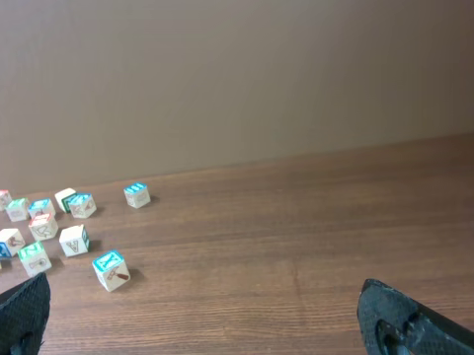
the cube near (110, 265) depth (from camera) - 36.1 centimeters
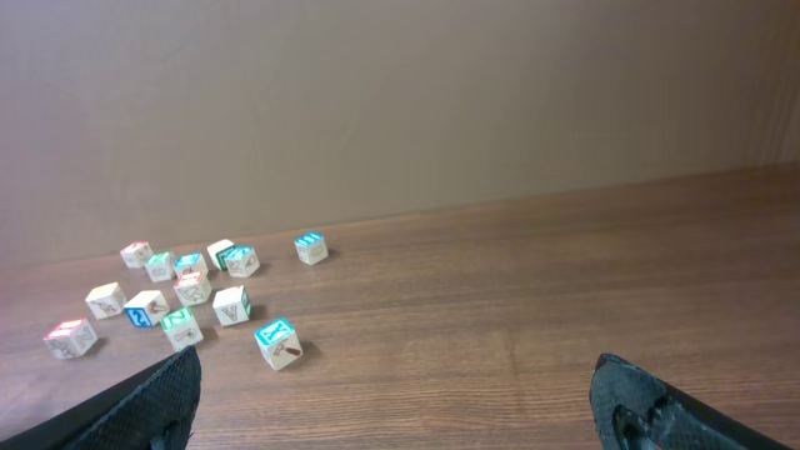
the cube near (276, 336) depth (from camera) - 36.2 centimeters
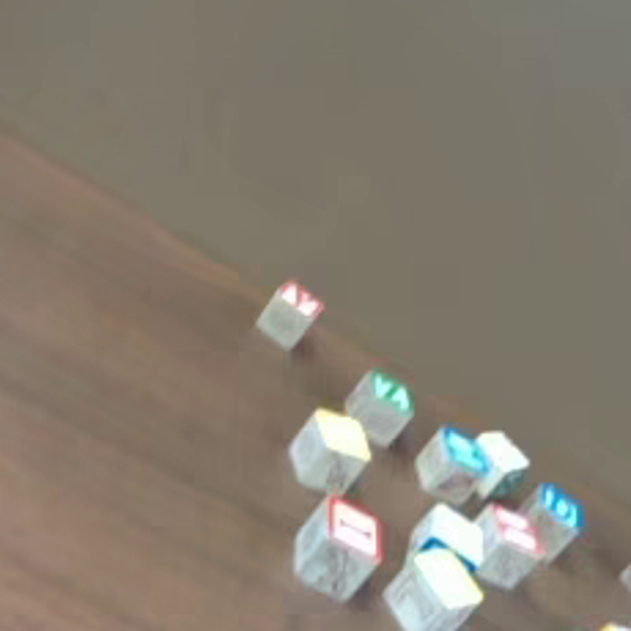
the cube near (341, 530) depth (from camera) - 41.7 centimeters
